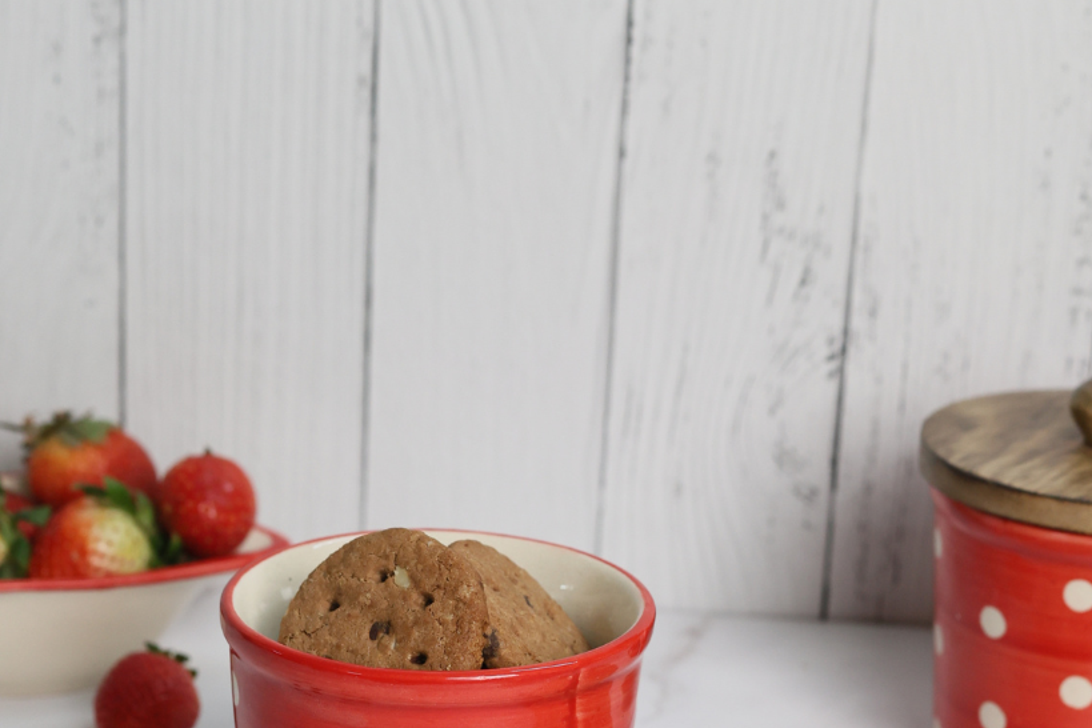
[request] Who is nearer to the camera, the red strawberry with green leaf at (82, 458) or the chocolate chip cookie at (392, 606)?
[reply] the chocolate chip cookie
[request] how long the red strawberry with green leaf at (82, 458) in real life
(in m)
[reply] 0.043 m
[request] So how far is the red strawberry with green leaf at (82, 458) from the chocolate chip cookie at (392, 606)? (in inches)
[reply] 10.1 in
